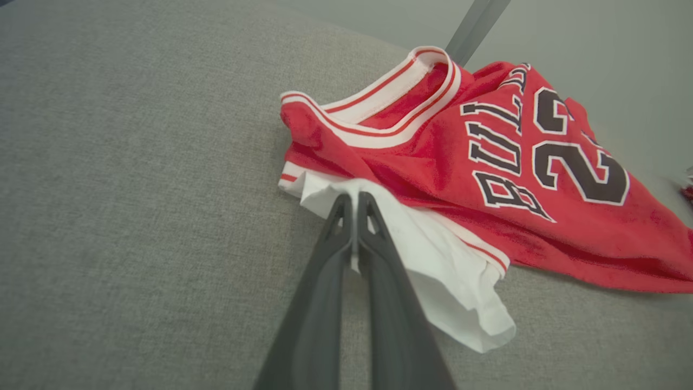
Is it the case that pixel (x=559, y=55) is closer to the camera than pixel (x=198, y=43)? Write 1 for yes and 0 for no. 0
which is deeper pixel (x=51, y=252) or pixel (x=241, y=91) pixel (x=241, y=91)
Roughly how far is pixel (x=470, y=121) from pixel (x=241, y=91) in the actual scene (meters)? Just the number. 0.172
